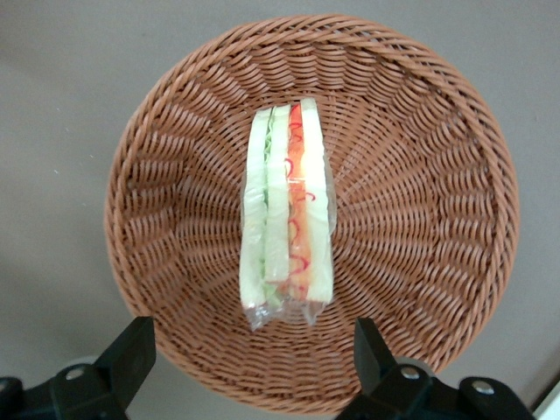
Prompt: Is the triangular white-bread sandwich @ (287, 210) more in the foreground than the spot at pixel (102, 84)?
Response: Yes.

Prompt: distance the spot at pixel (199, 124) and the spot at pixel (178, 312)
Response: 0.153 m.

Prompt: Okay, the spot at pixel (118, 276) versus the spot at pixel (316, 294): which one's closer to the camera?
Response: The spot at pixel (316, 294).

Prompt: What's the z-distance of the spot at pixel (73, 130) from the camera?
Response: 0.288 m.

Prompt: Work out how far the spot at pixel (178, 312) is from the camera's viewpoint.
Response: 0.279 m.

